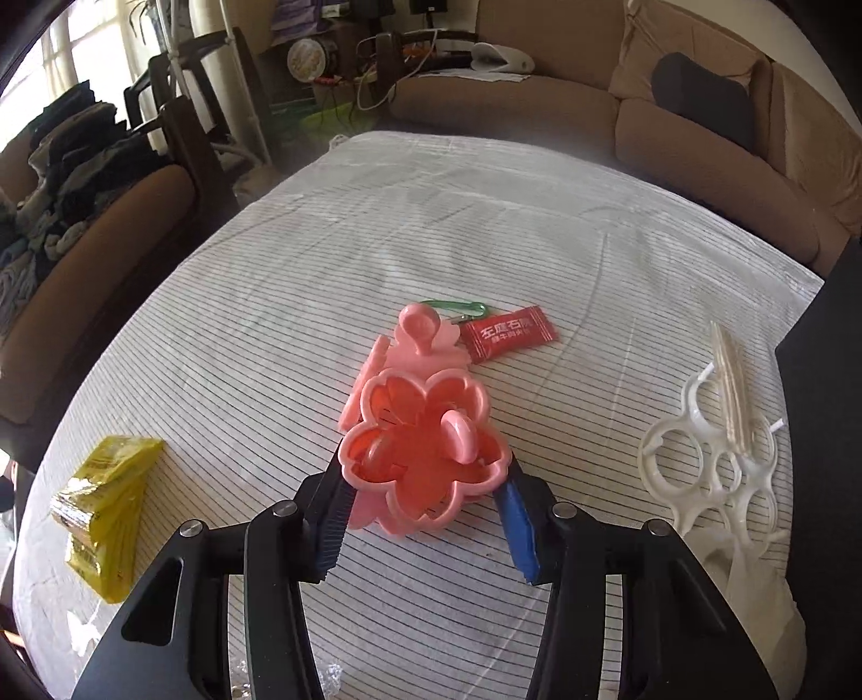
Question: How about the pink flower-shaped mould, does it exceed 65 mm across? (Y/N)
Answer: N

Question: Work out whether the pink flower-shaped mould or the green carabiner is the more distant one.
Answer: the green carabiner

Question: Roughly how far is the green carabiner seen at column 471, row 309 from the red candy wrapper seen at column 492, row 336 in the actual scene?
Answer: 22 mm

